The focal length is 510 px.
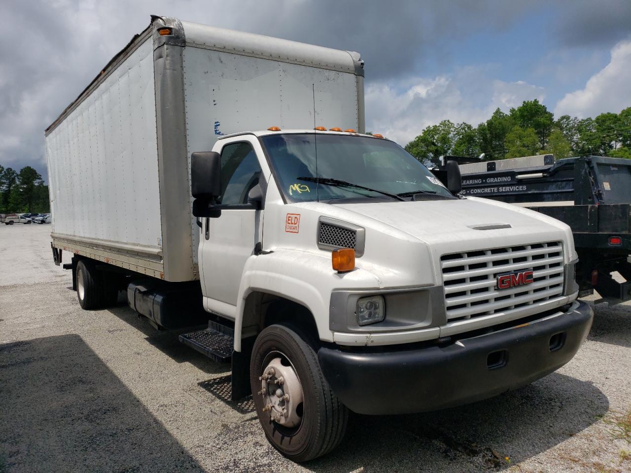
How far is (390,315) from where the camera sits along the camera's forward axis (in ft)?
9.64

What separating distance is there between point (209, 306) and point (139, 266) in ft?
4.89

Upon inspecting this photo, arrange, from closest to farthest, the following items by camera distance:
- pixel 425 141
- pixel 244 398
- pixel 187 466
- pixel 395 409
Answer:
pixel 395 409, pixel 187 466, pixel 244 398, pixel 425 141

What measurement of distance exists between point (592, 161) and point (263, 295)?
5234 millimetres

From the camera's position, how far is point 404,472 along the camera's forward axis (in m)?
3.33

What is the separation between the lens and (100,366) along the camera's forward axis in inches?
232

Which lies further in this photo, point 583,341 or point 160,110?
point 160,110

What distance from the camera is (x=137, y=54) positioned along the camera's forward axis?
5.52 metres

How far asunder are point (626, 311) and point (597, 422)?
4.61 m

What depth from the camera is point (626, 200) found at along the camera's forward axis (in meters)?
7.33

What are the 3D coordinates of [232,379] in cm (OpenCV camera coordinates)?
(-66, 113, 405)

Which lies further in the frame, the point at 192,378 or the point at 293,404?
the point at 192,378

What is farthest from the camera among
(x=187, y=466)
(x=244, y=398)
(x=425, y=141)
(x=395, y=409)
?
(x=425, y=141)

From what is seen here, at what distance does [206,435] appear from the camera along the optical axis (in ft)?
13.1

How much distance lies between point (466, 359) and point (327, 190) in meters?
1.59

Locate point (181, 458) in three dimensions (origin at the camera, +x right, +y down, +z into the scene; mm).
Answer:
(-964, 1597, 3658)

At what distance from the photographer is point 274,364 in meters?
3.54

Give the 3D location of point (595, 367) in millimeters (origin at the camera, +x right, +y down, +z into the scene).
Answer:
(2948, 1377, 5363)

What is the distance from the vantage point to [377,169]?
430 cm

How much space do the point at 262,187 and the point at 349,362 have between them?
1708 millimetres

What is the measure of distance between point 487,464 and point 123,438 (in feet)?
8.98

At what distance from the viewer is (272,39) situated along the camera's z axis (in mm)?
5551

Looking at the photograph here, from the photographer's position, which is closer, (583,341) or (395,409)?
(395,409)
